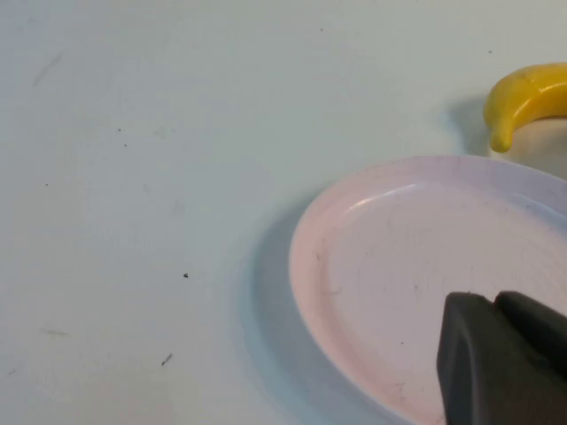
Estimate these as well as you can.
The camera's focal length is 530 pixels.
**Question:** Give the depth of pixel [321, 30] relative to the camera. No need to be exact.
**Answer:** about 0.52m

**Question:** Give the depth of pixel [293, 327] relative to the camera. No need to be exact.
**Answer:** about 0.26m

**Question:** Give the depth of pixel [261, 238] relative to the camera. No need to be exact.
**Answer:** about 0.31m

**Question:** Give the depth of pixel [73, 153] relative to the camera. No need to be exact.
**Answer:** about 0.37m

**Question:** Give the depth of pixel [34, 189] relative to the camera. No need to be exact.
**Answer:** about 0.34m

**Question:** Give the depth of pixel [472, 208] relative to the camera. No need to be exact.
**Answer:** about 0.32m

